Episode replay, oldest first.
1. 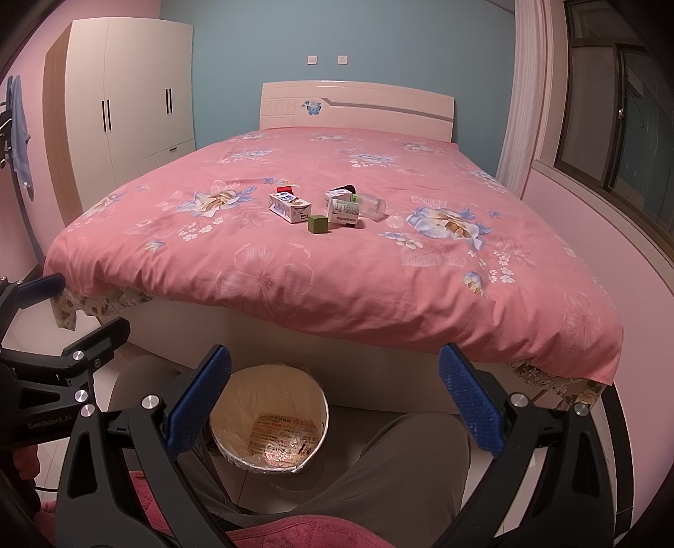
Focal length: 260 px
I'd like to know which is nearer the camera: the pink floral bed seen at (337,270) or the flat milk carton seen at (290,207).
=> the pink floral bed
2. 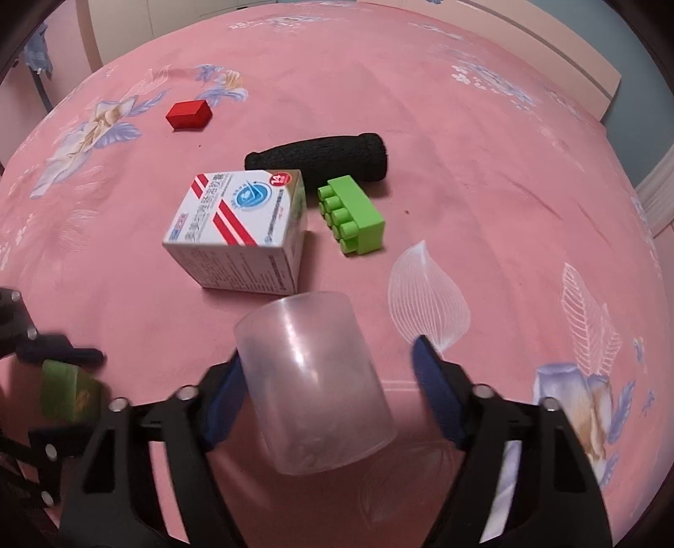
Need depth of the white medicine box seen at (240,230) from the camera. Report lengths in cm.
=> about 9.2 centimeters
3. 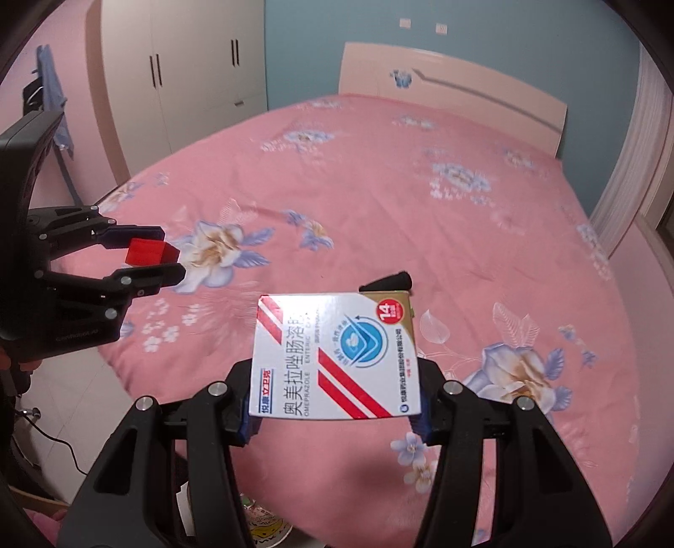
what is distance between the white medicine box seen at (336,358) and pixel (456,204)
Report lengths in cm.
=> about 66.3 centimeters
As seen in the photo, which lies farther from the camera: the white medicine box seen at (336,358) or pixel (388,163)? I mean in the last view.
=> pixel (388,163)
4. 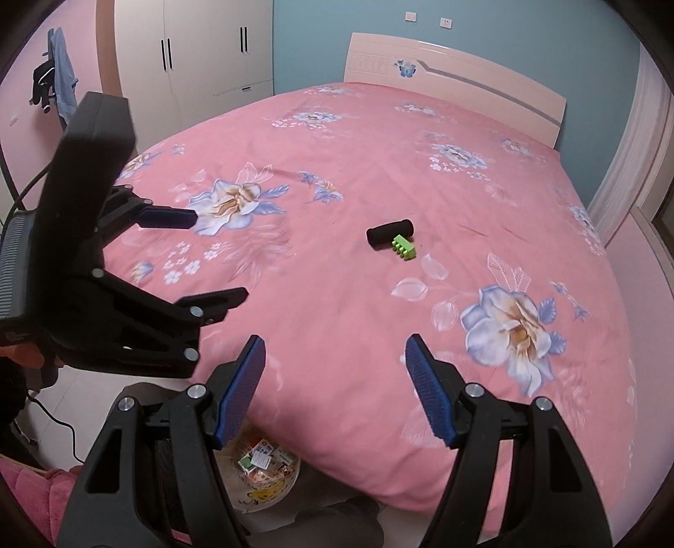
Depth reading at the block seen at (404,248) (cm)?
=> about 42.0 centimeters
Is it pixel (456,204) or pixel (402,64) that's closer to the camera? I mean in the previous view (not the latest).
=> pixel (456,204)
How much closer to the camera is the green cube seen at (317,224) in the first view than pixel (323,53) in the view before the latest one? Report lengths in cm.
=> 111.4 centimeters
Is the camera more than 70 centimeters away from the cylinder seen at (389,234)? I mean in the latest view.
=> no
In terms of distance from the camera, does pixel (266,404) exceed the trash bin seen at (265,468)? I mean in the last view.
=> no
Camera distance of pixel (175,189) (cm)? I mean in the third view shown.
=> about 63.4 centimeters
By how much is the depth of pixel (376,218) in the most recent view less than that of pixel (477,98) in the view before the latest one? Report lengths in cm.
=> 78.7 centimeters
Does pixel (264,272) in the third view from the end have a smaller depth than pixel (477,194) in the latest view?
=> yes
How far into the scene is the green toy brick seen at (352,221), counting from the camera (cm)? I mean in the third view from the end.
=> about 12.3 centimeters
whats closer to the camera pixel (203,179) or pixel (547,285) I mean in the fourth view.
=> pixel (547,285)
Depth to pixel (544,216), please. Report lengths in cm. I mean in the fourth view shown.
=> about 57.7 centimeters
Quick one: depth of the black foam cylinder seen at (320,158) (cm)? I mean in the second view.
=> about 13.6 centimeters
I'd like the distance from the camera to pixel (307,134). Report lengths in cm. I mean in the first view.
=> about 170.0 centimeters
